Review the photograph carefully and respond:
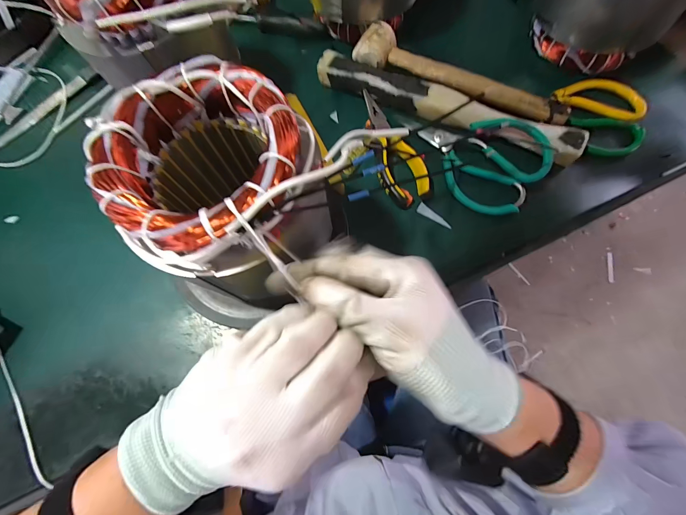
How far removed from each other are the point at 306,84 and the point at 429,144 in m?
0.19

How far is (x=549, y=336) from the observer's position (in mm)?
1097

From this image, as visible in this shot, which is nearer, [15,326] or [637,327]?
[15,326]

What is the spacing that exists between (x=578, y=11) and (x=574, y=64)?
6.0 cm

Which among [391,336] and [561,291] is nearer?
[391,336]

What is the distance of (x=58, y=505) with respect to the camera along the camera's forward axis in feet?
0.58

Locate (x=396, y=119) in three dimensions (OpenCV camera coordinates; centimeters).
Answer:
(6.8, -17.6, 39.3)

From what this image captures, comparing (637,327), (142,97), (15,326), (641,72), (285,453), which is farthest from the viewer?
(637,327)

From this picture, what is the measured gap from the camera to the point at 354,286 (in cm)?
19.2

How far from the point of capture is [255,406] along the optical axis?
0.479ft

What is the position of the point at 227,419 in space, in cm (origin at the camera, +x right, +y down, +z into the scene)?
(-5.4, 7.7, 14.6)

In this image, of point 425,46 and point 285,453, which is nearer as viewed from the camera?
point 285,453

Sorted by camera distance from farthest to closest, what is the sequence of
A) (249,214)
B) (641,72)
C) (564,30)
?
(641,72), (564,30), (249,214)

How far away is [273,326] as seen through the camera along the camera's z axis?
16.9 centimetres

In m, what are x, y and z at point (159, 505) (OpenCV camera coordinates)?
(-0.105, 0.143, 0.177)

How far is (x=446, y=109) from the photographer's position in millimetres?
364

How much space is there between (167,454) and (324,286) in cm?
12.7

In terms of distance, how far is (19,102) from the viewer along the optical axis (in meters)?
0.43

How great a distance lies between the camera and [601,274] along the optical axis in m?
1.21

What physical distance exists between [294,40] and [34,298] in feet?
1.56

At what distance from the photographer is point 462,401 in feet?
0.59

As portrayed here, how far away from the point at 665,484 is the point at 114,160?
39.7 centimetres

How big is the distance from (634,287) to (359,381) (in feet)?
4.60
